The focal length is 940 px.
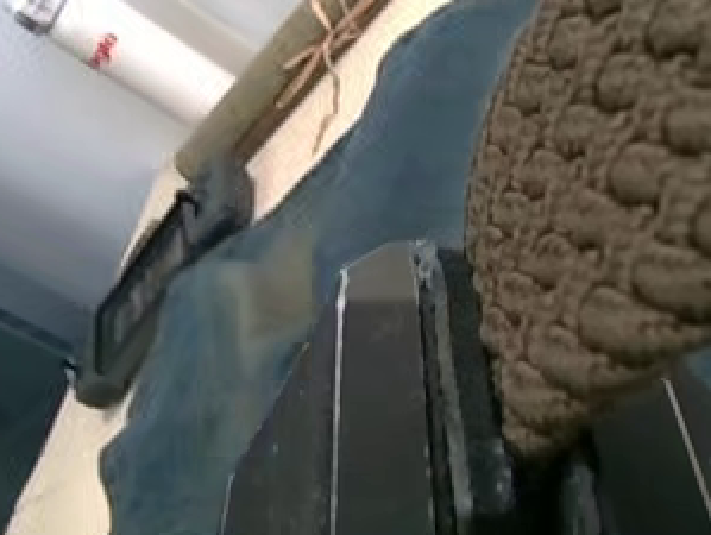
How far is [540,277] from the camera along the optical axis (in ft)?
0.212

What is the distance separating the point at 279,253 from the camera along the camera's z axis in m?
0.532

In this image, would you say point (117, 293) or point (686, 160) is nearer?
point (686, 160)

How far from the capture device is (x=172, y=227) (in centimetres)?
70.3

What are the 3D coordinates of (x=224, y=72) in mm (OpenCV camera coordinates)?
(-120, -178, 849)

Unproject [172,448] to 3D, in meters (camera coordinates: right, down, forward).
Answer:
(-0.098, 0.095, 0.503)

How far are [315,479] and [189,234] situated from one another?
0.618m

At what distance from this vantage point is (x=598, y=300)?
0.060 m

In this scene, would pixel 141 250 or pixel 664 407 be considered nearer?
pixel 664 407

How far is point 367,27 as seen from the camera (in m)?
0.668

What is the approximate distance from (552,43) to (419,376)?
0.086 ft

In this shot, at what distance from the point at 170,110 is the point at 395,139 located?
451mm

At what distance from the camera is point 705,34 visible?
58 mm

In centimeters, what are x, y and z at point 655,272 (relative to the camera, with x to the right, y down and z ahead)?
(1.8, 0.0, 5.7)

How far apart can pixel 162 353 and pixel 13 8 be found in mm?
361

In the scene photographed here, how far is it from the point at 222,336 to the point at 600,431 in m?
0.474

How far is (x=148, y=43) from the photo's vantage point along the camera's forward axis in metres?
0.805

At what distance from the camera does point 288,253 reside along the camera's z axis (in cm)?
52.0

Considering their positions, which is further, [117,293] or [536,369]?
[117,293]

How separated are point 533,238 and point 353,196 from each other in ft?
1.237

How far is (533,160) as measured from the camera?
0.067m
